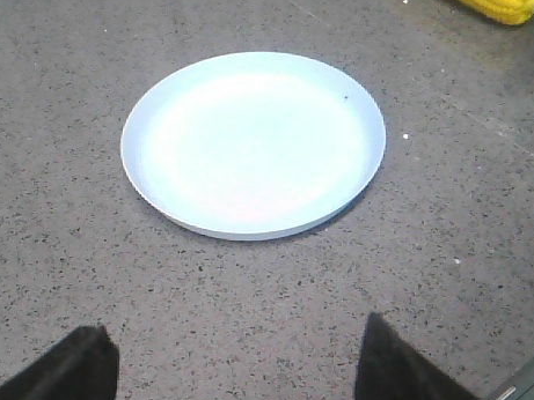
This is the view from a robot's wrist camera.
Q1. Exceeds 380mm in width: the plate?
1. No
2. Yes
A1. 1

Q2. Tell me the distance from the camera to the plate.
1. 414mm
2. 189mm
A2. 1

